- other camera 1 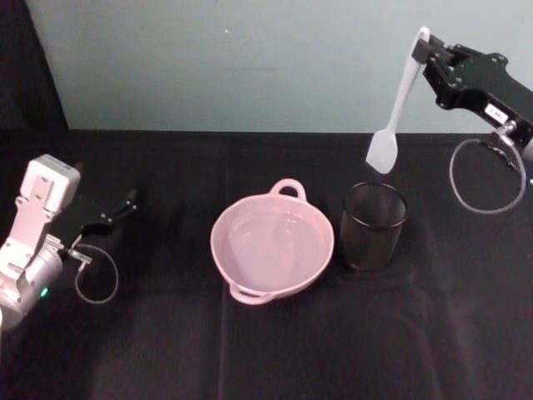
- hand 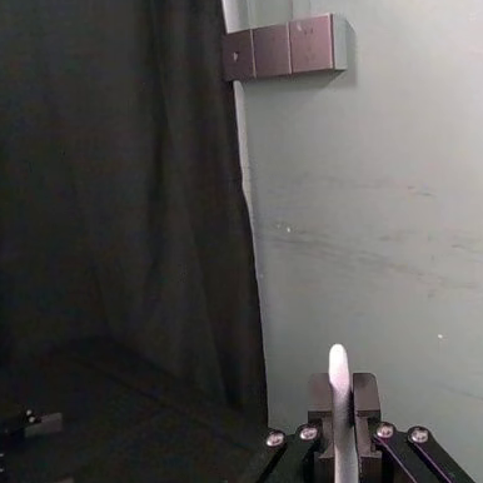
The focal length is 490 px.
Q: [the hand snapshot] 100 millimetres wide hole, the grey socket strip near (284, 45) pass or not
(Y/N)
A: Y
